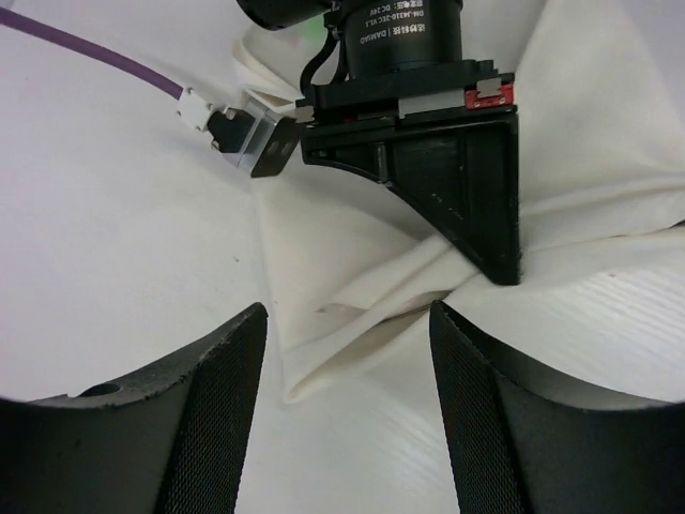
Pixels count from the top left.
### Give the along-axis distance from the fingertip plane to the cloth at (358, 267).
Roughly 7.5 cm

### Give the lateral move that would center the gripper on the cloth.
0.8 cm to the right

